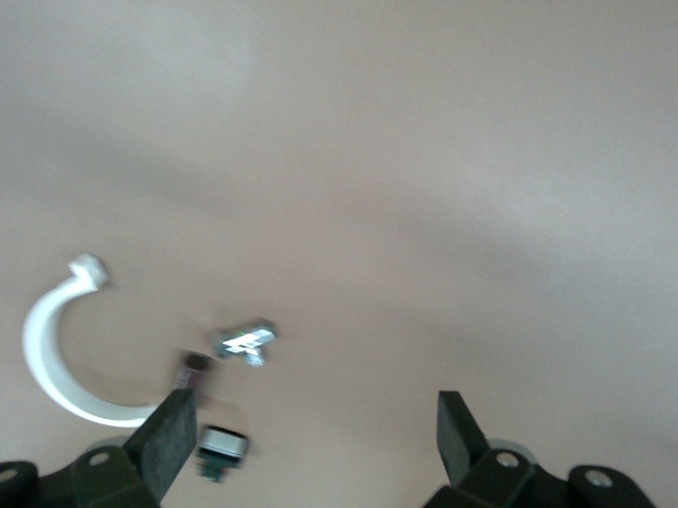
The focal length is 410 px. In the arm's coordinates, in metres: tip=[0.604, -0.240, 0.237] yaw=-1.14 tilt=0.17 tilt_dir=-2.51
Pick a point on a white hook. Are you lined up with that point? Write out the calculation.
White hook: at (53, 355)
Spot straight below the gripper: (322, 258)
Offset right in the picture ≈ -0.280 m
Offset up in the picture ≈ -0.095 m
Picture right, in the arm's axes = (cos(yaw), sin(yaw)) = (cos(-1.14), sin(-1.14)) = (0.418, -0.909)
Picture up, in the arm's axes = (-sin(yaw), cos(yaw)) = (0.909, 0.418)
Move = offset right * picture right + offset up * picture up = -0.280 * (0.418, -0.909) + (-0.095) * (0.909, 0.418) = (-0.203, 0.215) m
Goal = tip + move = (0.604, -0.240) + (-0.203, 0.215) = (0.401, -0.025) m
Distance to move = sqrt((-0.203)^2 + 0.215^2) = 0.296 m
Lined up (within 0.02 m)? 0.296 >= 0.02, so no
